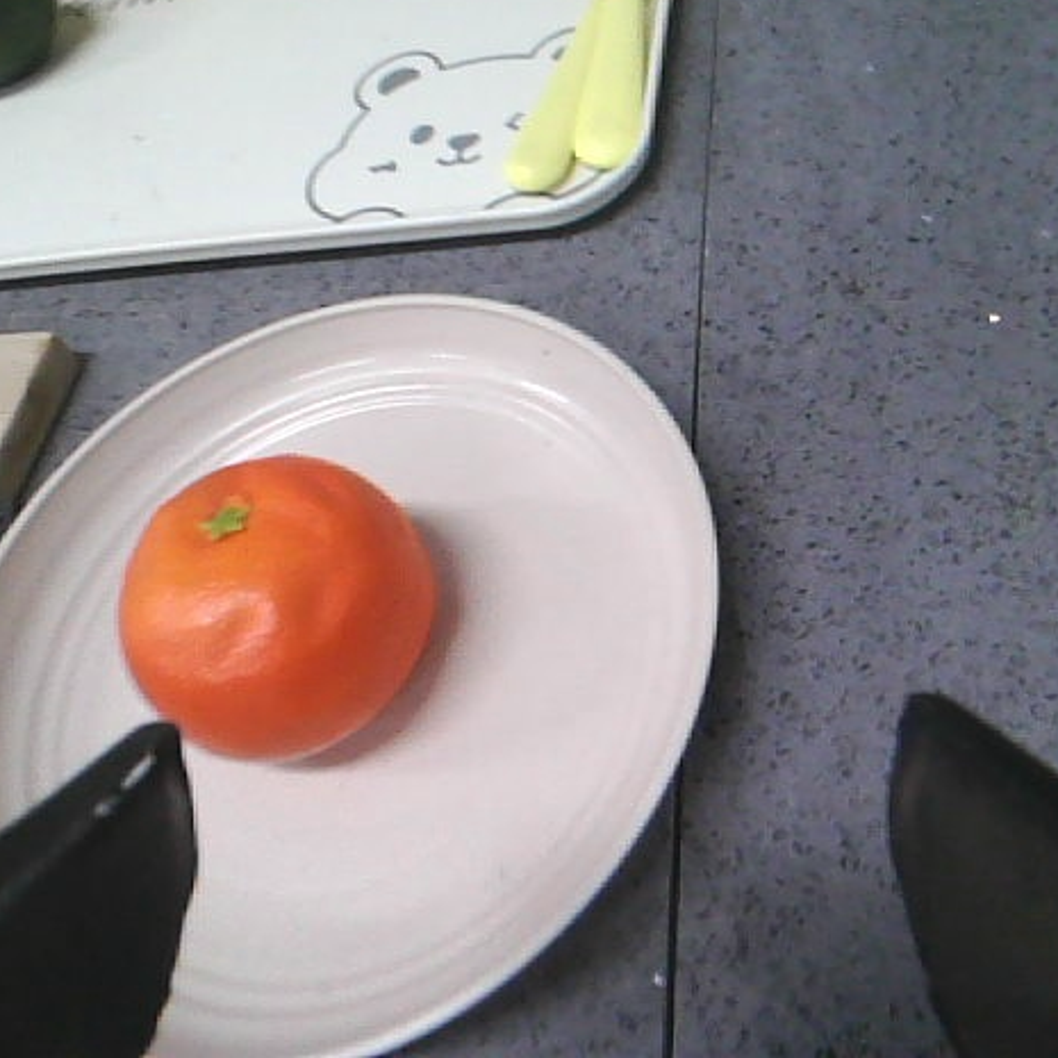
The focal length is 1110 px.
Distance from the glossy red-orange orange seen at column 278, row 597 to the plate seen at column 385, row 874? In centimetres, please. Answer: 6.8 cm
How far is the glossy red-orange orange seen at column 278, row 597 from where the picture was taken? In centimetres, please. Answer: 23.4 cm
width of the glossy red-orange orange seen at column 278, row 597? In centimetres, please. Answer: 6.9 cm
